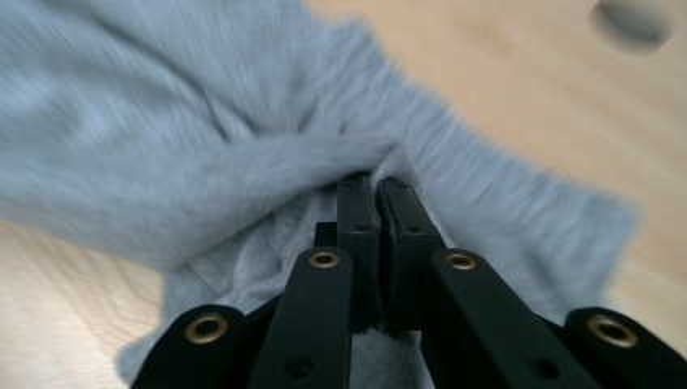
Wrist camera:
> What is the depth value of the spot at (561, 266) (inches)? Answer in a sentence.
The spot at (561, 266) sits 5.7 inches from the camera.
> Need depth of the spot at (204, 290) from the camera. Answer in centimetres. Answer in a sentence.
The spot at (204, 290) is at a depth of 11.6 centimetres.
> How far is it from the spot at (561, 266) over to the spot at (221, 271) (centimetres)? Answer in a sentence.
The straight-line distance between the spot at (561, 266) and the spot at (221, 271) is 13.5 centimetres.
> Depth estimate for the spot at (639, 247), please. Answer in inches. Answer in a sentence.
From the lens, the spot at (639, 247) is about 6.4 inches away.
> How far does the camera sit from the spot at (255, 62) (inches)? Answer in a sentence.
Along the camera's viewing axis, the spot at (255, 62) is 7.0 inches out.
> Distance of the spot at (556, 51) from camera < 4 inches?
No.
